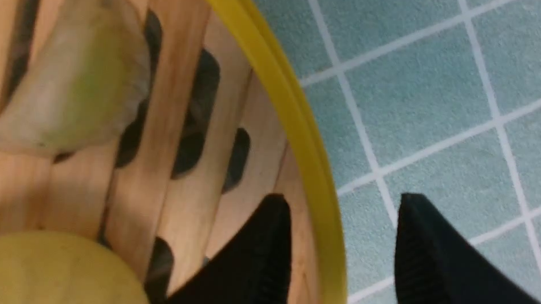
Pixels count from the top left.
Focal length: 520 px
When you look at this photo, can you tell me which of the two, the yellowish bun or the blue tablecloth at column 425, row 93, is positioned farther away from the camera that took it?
The blue tablecloth.

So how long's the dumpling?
Roughly 4.1 centimetres.

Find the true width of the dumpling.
Roughly 2.5 centimetres.

